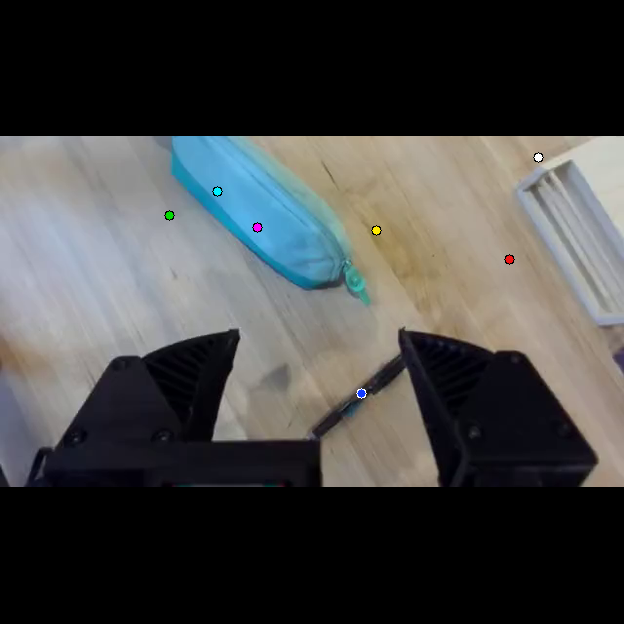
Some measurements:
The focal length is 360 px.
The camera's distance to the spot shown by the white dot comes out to 17.1 inches.
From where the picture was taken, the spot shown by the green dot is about 15.9 inches away.
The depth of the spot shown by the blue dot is 14.9 inches.
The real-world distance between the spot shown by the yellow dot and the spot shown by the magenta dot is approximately 5.5 inches.
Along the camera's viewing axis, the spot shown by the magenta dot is 13.8 inches out.
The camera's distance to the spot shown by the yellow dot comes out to 16.2 inches.
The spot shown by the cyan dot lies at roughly 14.1 inches from the camera.
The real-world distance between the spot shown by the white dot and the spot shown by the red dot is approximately 5.5 inches.
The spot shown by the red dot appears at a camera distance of 16.2 inches.
